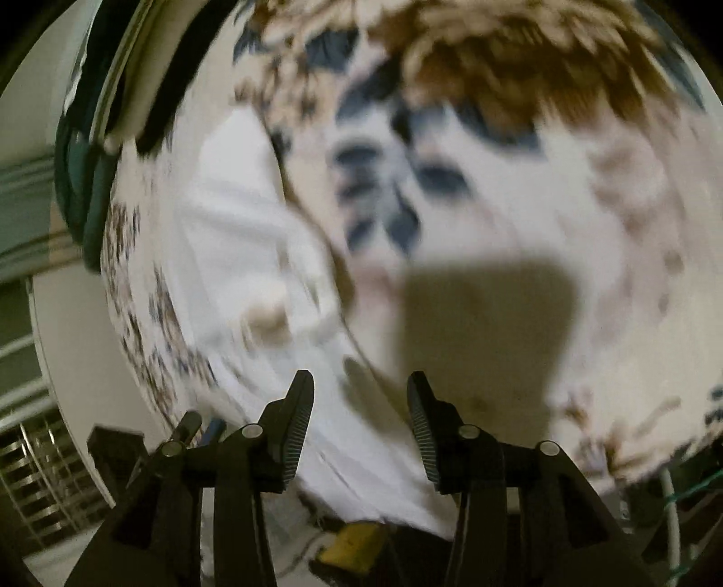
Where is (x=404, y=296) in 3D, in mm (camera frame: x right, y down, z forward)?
(22, -5, 137)

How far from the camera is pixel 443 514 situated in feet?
0.597

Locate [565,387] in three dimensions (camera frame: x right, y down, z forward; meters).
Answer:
(0.099, 0.039, 0.103)

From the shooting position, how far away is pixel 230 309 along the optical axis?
21.9 centimetres

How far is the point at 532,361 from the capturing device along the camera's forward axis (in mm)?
110

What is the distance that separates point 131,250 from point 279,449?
1.849ft

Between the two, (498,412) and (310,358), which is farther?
(310,358)

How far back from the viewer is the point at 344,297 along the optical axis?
157mm

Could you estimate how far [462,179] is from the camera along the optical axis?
0.105 meters

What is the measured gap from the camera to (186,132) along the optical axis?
0.209 metres

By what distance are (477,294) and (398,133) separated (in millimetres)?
84

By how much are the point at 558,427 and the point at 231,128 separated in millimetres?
289

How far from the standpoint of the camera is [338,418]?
196mm

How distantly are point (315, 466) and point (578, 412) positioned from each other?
0.817 ft

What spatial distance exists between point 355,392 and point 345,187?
126 mm

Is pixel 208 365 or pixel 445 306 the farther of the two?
pixel 208 365

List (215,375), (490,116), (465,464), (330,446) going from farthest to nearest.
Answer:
(215,375)
(330,446)
(490,116)
(465,464)

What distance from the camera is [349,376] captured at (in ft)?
0.571

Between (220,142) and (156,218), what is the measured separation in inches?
8.47

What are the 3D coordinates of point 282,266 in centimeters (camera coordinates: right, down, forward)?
(-4.8, -2.5, 16.7)

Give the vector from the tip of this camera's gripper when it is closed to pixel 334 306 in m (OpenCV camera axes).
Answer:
(-0.015, -0.037, 0.025)

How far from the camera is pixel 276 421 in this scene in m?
0.085

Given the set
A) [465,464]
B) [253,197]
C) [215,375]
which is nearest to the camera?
[465,464]

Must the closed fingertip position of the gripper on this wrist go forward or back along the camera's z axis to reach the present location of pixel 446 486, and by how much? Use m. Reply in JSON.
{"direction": "back", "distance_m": 0.070}

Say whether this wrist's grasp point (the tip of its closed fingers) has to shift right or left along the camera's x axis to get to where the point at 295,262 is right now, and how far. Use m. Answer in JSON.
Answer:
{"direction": "left", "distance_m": 0.039}

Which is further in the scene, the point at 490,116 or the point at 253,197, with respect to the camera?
the point at 253,197

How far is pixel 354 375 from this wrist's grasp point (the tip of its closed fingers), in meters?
0.044
